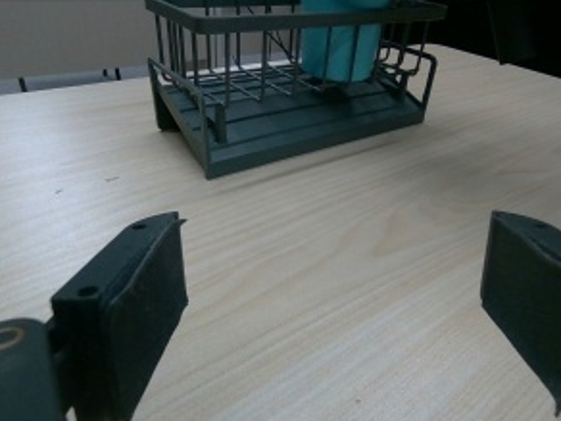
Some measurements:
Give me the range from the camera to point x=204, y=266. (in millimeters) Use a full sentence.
Point x=204, y=266 lies at roughly 226 millimeters from the camera.

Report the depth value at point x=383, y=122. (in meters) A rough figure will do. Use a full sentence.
Point x=383, y=122 appears at a camera distance of 0.38 meters.

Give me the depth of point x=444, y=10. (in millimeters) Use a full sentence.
The distance from the camera to point x=444, y=10 is 369 millimeters.

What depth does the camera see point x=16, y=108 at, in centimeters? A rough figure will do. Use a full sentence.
The camera sees point x=16, y=108 at a depth of 39 centimeters.

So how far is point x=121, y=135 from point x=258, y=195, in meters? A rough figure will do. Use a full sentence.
A straight line from point x=121, y=135 to point x=258, y=195 would be 0.15 meters long.

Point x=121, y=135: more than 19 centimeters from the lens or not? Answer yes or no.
Yes

